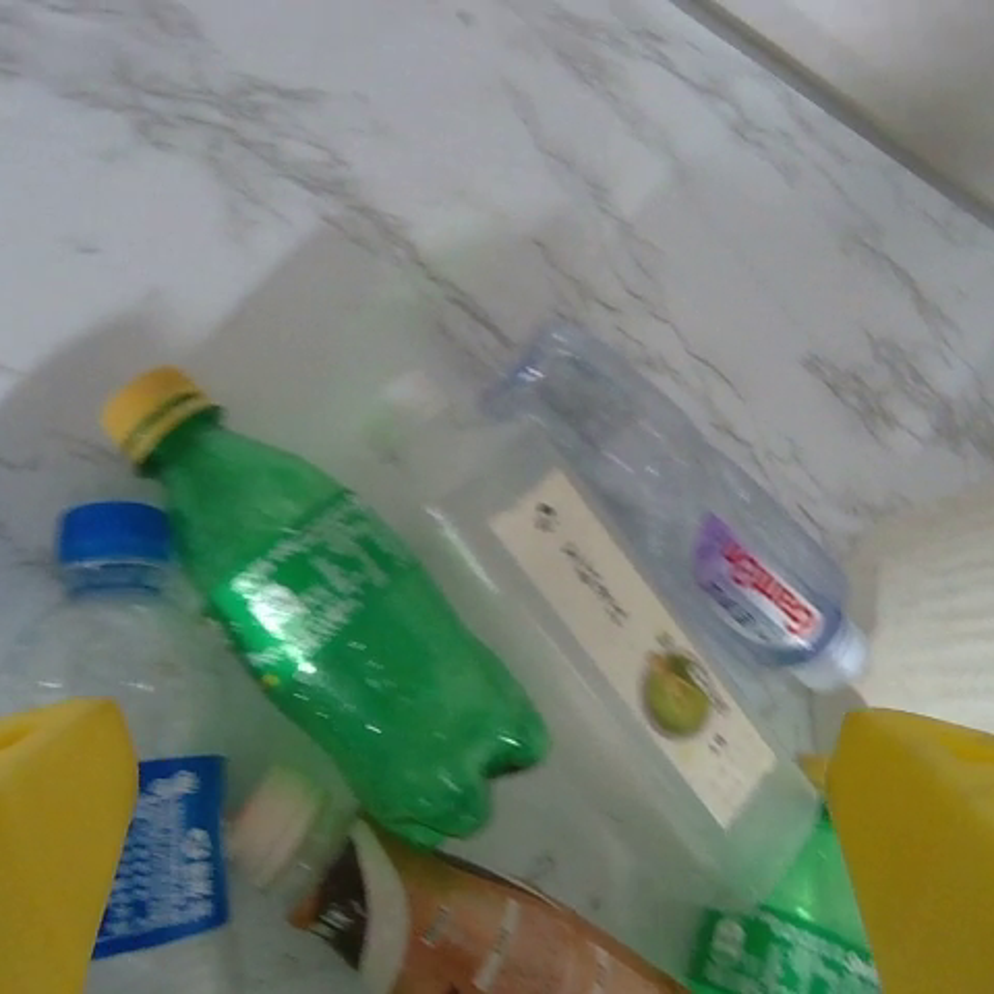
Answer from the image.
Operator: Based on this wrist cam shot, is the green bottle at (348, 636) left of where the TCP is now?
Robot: Yes.
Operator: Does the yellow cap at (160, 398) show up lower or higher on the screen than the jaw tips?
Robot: Higher.
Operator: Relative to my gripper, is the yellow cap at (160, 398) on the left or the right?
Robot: Left.
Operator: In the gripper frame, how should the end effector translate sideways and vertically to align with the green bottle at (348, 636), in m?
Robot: Left: 0.04m, then down: 0.07m.
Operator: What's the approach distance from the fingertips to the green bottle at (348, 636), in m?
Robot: Around 0.10m.
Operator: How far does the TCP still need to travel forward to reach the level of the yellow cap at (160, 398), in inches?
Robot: Around 6in.
